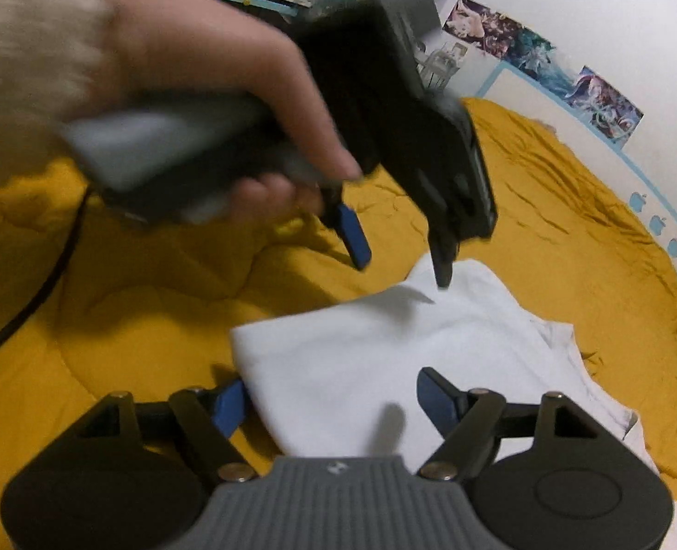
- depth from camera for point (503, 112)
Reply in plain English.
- Looking through the camera, point (503, 112) is about 139 cm away.
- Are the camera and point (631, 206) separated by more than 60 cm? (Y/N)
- Y
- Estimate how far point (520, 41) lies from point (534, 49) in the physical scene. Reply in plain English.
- The distance from point (534, 49) to point (520, 41) is 10 cm.
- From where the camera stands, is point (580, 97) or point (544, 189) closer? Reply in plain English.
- Depth-wise, of point (580, 97) and point (544, 189), the nearer is point (544, 189).
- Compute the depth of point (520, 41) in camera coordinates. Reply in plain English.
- The image puts point (520, 41) at a depth of 146 cm.
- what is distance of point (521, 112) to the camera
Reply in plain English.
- Point (521, 112) is at a depth of 160 cm.
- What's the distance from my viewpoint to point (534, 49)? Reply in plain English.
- From where the picture was taken, point (534, 49) is about 143 cm away.
